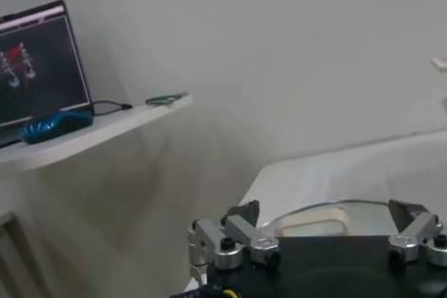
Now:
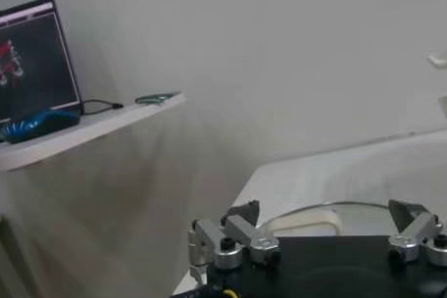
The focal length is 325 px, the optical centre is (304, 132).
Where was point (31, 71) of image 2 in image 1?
[43, 72]
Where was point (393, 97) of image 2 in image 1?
[397, 97]
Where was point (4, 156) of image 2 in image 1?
[21, 157]
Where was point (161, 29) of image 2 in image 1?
[168, 31]
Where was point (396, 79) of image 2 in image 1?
[400, 80]
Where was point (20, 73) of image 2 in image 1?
[32, 74]
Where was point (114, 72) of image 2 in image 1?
[122, 73]
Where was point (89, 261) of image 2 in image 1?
[98, 258]
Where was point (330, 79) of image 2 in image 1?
[335, 80]
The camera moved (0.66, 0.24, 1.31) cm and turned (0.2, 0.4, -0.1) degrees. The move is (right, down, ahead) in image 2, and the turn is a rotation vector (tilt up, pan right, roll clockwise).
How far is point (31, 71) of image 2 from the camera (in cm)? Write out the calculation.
In image 1: (43, 72)
Lens distortion: too large to triangulate
Depth ≈ 71.1 cm
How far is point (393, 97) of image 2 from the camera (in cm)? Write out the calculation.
In image 1: (397, 97)
Lens distortion: small
Corrected for the turn = (397, 97) rotated by (-0.2, -0.4, 0.1) degrees = (395, 98)
Shift in x = 395 - 393 = 2 px, too small to triangulate
Depth ≈ 70.7 cm
